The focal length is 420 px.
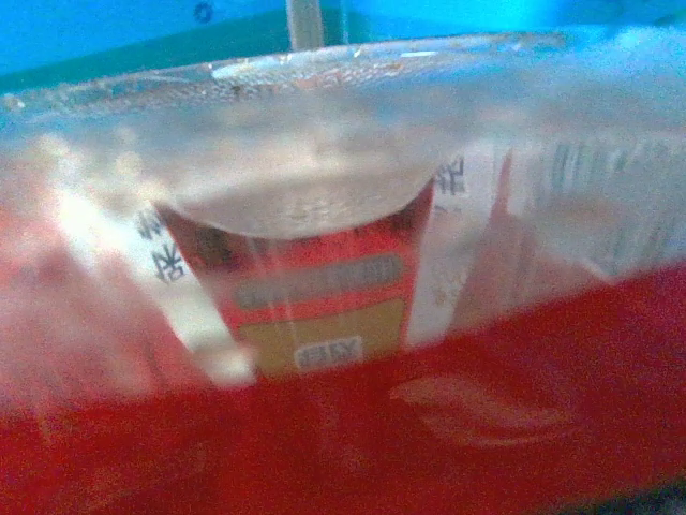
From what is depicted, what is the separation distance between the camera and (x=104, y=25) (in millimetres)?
547

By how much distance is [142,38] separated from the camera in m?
0.58

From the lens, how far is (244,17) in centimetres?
66.5

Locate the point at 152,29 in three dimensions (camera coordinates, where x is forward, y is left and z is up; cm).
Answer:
(58.7, 27.1, 32.8)

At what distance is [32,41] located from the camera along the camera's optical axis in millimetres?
507

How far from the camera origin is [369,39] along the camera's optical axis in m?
0.67

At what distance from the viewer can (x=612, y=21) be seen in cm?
42.8

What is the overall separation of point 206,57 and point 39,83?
9.15 inches

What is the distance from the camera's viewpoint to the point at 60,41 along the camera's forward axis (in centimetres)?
52.4

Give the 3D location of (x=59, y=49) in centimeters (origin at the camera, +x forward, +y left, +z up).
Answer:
(52.8, 36.3, 26.9)

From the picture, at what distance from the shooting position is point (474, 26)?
53.3 cm

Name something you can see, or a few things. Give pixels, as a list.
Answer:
- red-labelled bottle (429, 429)
